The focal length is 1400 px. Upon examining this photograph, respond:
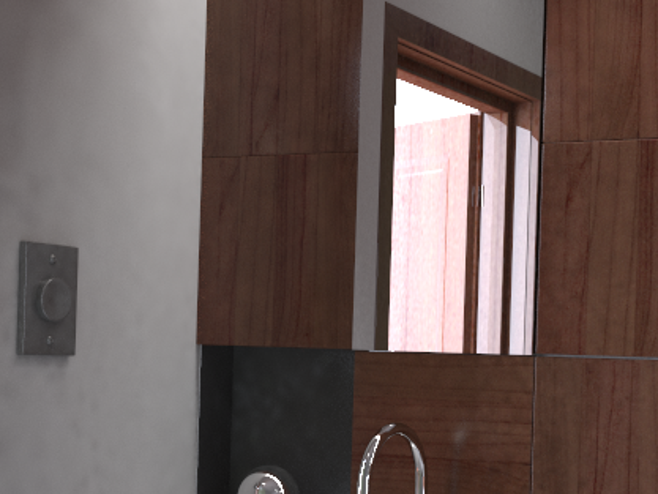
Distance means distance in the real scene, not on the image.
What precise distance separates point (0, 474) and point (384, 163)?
745 millimetres

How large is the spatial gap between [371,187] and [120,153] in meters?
0.39

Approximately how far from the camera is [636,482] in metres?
1.97

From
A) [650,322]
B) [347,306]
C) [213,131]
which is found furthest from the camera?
[213,131]

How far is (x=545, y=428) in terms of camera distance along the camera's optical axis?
2.06 meters

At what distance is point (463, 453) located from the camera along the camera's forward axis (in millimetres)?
2125

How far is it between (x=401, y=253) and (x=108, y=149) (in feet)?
1.58

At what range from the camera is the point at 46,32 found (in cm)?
213

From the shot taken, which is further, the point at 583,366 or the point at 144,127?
the point at 144,127

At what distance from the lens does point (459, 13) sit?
2.19 m

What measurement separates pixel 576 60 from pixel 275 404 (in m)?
0.81

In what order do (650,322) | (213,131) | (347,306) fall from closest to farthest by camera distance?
(650,322) → (347,306) → (213,131)

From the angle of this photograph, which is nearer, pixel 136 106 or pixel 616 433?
pixel 616 433

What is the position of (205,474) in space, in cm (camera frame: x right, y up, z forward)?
(-21, -39, 243)

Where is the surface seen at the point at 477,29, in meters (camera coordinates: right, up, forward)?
(0.23, 0.33, 2.17)

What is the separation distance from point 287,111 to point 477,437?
0.63 meters

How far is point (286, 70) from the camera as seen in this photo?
7.73ft

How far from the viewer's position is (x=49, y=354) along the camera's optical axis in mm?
2103

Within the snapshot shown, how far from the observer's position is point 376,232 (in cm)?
223

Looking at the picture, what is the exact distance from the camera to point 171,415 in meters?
2.35

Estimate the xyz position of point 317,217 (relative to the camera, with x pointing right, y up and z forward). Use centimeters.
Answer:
(-2, 5, 230)

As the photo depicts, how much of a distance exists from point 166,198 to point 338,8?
1.37ft
